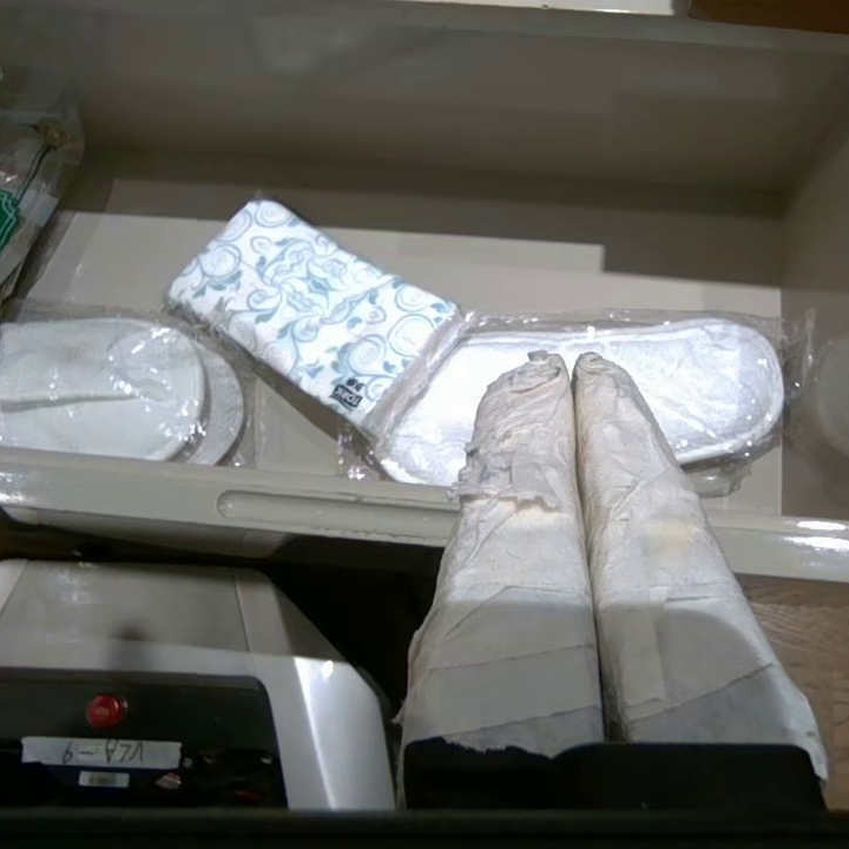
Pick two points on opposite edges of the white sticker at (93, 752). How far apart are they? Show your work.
Real size: about 12.6 cm
Endpoints: (23, 750), (179, 755)
Apparent size = sqrt((179 - 23)^2 + (755 - 750)^2) = 156 px
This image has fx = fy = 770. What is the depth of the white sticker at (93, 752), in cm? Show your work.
Depth = focal length * real size / apparent size = 770 * 12.6 / 156 = 62.2 cm
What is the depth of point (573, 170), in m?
0.559
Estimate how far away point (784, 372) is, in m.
0.506
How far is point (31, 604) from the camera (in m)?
0.631
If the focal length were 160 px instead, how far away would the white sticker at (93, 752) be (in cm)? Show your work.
Depth = focal length * real size / apparent size = 160 * 12.6 / 156 = 12.9 cm
